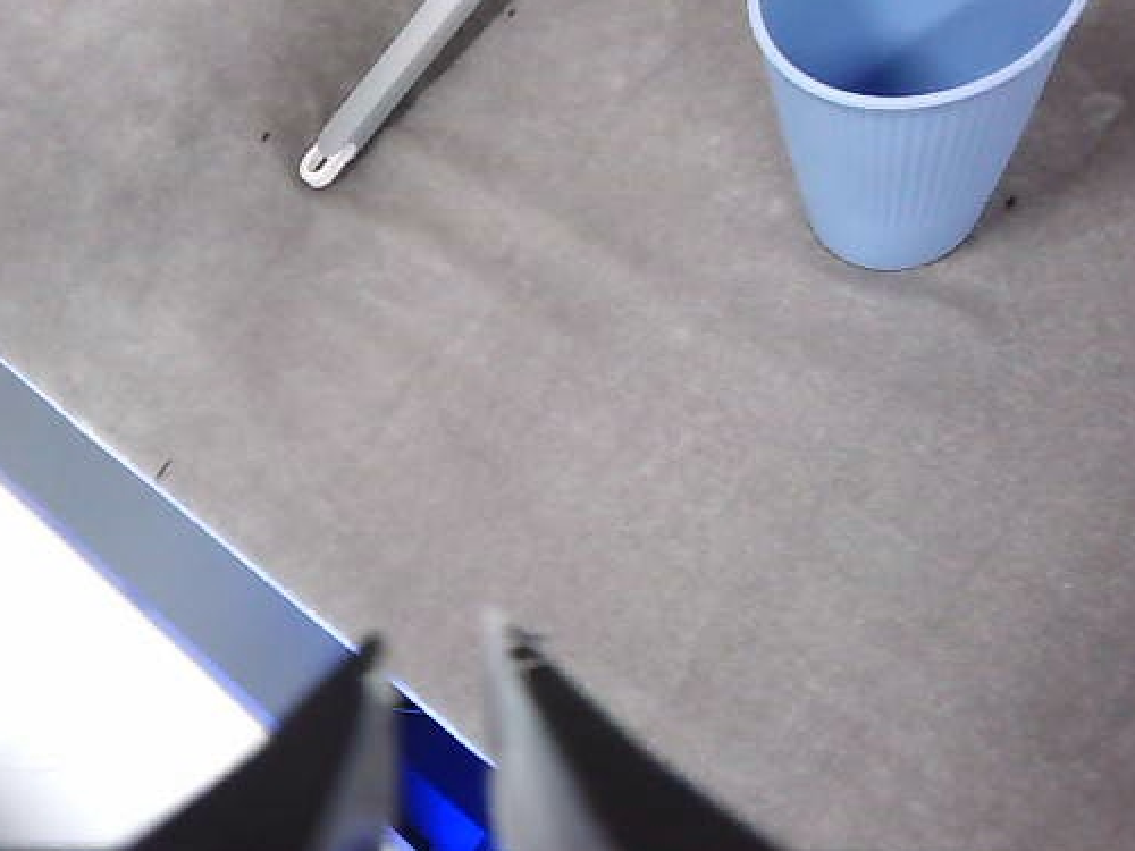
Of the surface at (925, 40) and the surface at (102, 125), the surface at (102, 125) is lower.
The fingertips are 21.5 centimetres off the floor.
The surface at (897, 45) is 3.7 centimetres above the floor.
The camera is 34.3 centimetres above the floor.
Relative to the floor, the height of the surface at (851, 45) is 4.2 centimetres.
